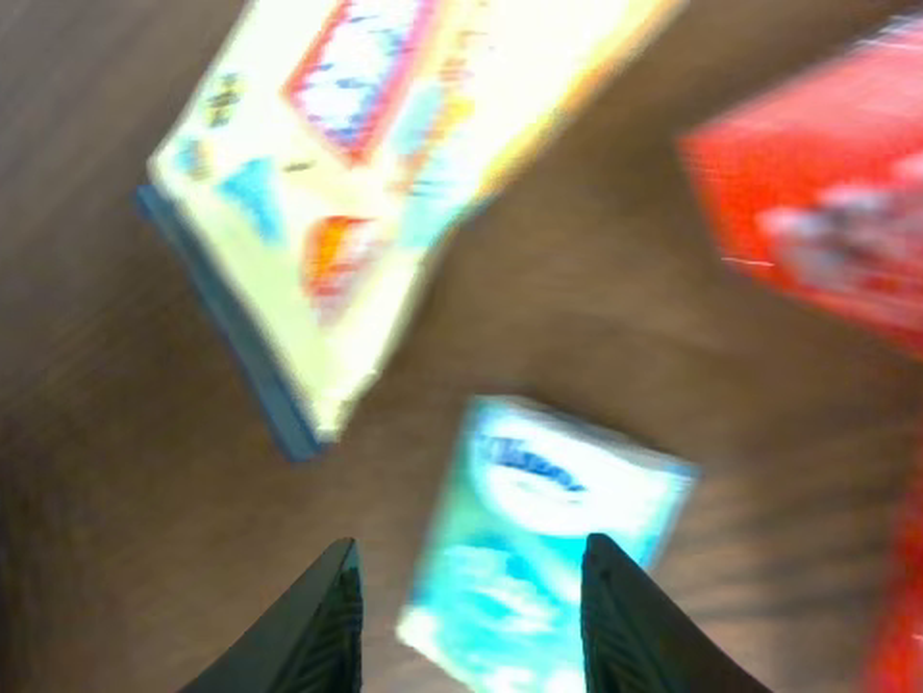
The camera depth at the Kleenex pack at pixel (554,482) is 154 millimetres.
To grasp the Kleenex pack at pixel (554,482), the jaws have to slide right.
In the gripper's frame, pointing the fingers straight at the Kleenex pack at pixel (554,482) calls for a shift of 20 millimetres right and 25 millimetres down.
